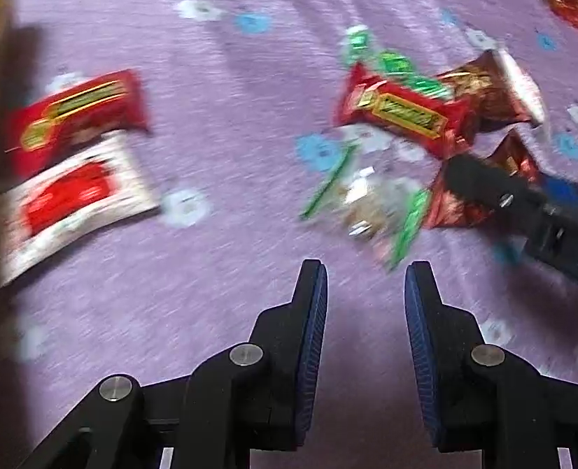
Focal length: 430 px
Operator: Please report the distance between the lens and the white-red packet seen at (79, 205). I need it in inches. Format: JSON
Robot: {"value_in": 6.0}
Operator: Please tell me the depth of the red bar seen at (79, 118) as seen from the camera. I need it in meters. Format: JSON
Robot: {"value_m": 0.162}
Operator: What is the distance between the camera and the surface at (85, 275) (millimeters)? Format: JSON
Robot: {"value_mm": 155}
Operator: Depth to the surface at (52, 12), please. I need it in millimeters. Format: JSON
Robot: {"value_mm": 198}
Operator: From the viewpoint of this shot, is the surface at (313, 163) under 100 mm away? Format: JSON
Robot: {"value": false}
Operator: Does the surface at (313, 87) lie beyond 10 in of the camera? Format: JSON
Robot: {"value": false}
